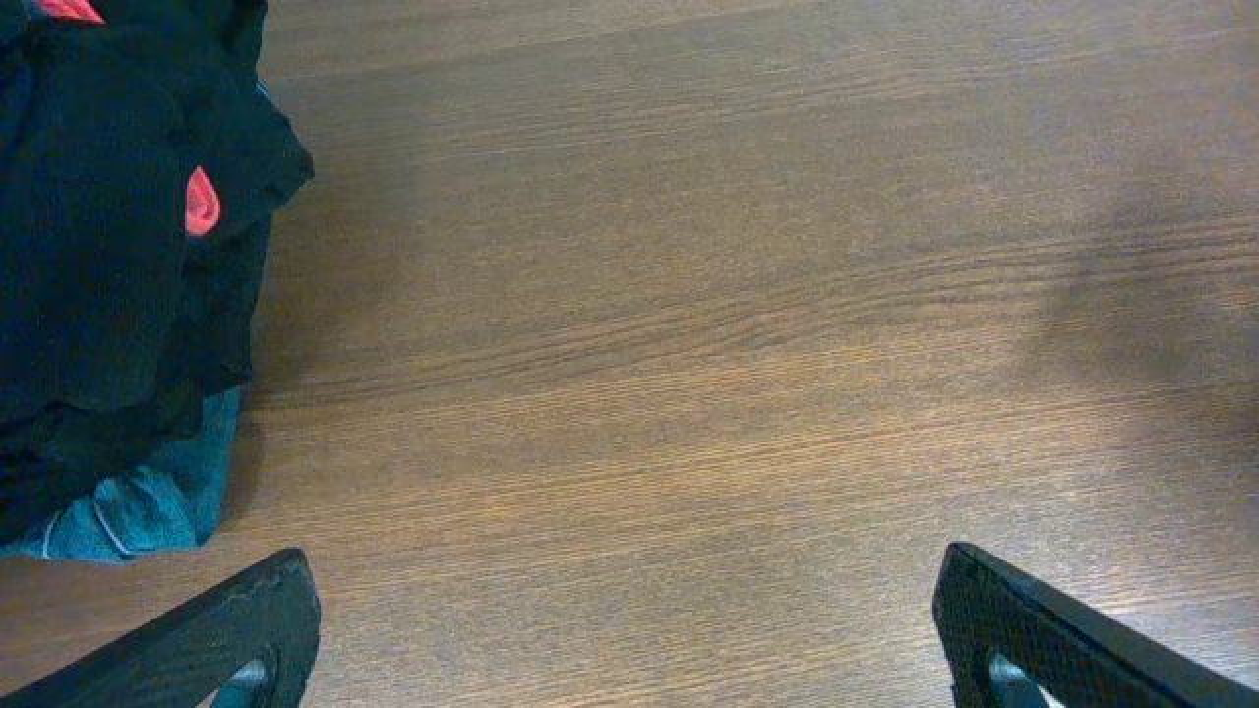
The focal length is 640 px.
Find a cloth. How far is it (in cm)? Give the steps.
Pixel: (146, 514)
Opposite edges: (120, 473), (174, 549)
Size in the image = √((174 - 120)² + (549 - 473)²) = 93 px
Actual size ≈ 4.6 cm
Depth = focal length · actual size / size in the image = 640 · 4.6 / 93 = 31.7 cm
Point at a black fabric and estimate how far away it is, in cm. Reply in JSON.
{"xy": [132, 105], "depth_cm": 27.9}
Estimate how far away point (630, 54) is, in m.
0.47
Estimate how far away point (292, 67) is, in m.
0.48
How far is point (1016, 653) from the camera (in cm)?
7.7
